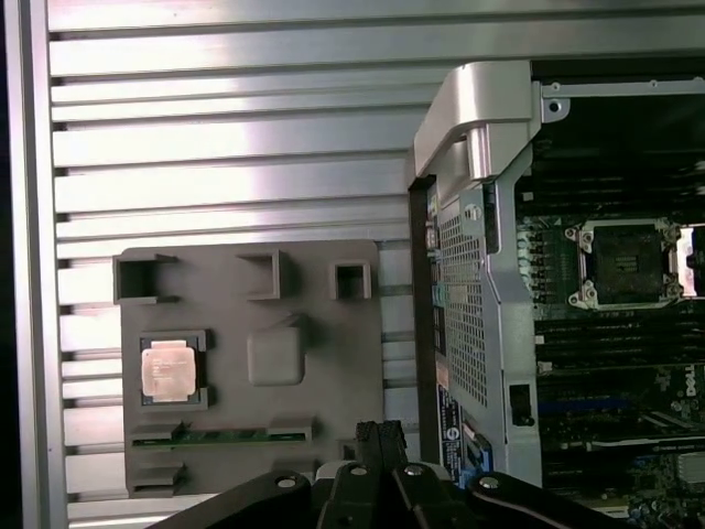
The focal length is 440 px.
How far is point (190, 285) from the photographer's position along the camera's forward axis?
368 mm

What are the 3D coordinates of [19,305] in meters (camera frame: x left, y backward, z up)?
(0.284, -0.369, -0.030)

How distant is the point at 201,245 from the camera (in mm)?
370

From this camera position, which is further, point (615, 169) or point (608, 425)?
point (615, 169)

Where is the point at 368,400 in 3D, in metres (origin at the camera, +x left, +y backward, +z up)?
(-0.015, -0.370, -0.110)

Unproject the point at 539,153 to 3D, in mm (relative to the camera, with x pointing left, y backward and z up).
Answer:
(-153, -354, 95)

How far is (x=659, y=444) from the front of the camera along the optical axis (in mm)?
290

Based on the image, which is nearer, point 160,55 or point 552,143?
point 552,143

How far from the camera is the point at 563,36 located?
387 millimetres

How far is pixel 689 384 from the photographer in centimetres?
36.3

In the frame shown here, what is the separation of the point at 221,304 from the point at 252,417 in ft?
0.322

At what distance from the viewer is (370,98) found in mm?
381

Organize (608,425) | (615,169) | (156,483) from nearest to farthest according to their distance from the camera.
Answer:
1. (608,425)
2. (156,483)
3. (615,169)

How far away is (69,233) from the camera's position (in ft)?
1.228

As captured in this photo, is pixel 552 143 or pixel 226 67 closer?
pixel 552 143

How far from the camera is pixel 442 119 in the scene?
0.791ft

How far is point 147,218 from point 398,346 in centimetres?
24.3

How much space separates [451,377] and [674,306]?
0.699 feet

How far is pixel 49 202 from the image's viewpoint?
1.226 ft

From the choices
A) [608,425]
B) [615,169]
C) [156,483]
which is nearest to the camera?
[608,425]

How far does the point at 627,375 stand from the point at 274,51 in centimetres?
40.9

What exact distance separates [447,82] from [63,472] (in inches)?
16.76

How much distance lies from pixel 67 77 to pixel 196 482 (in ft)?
1.206
